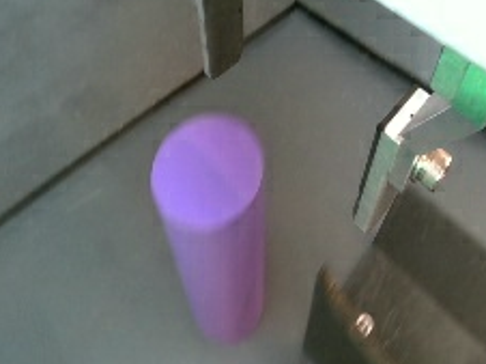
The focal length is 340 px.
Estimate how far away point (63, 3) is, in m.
0.269
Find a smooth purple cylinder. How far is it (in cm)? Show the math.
Location: (207, 175)
Opposite edges: (164, 228), (263, 228)
Size in pixels = 263 - 164 = 99 px
Real size ≈ 4.5 cm
Depth = focal length × real size / size in pixels = 340 × 4.5 / 99 = 15.5 cm
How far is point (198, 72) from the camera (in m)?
0.333
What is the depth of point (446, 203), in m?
0.267
